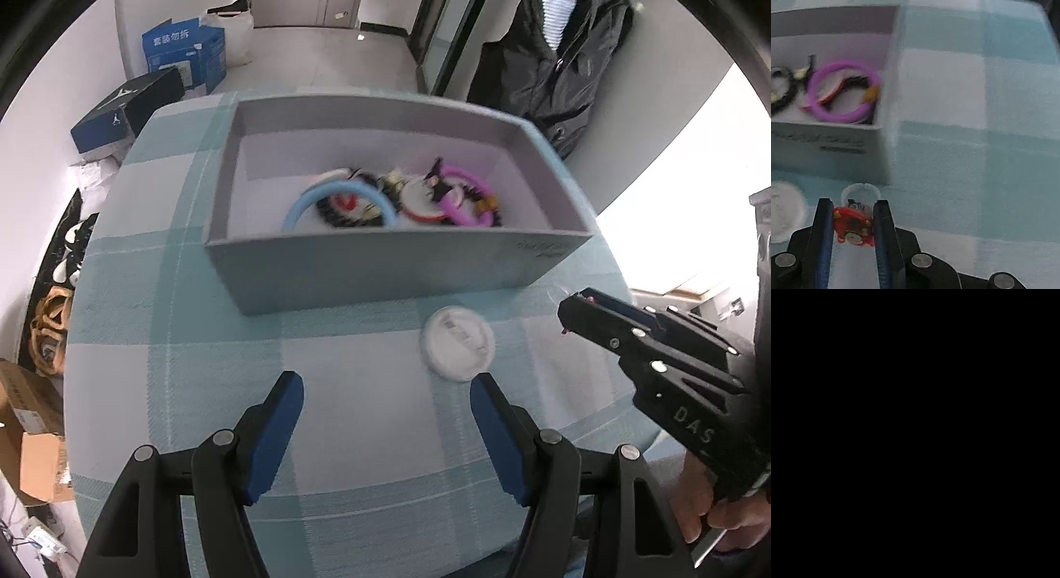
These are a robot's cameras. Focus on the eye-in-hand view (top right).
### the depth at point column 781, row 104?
I'd estimate 7.4 inches.

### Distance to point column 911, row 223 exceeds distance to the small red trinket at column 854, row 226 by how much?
Around 1.5 inches, I think.

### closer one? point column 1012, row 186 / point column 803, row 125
Pretty sure it's point column 803, row 125.

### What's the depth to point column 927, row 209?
I'd say 6.1 inches.

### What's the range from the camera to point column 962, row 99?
It's roughly 7.7 inches from the lens.

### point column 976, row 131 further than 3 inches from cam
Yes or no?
Yes.

